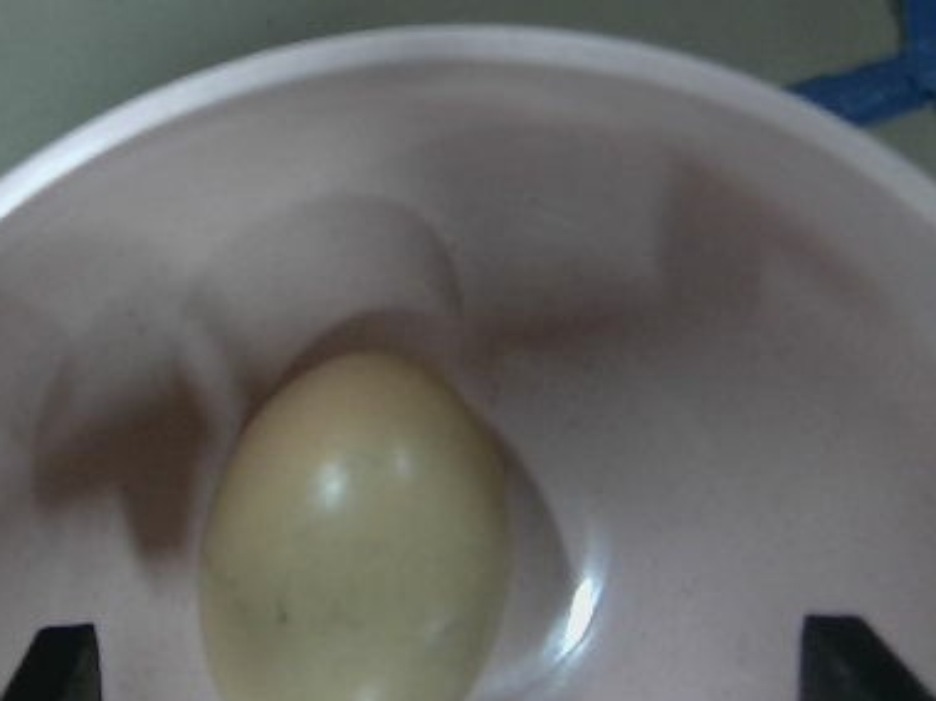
Say which of the egg and the bowl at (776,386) is closer to the gripper's fingertips.
The egg
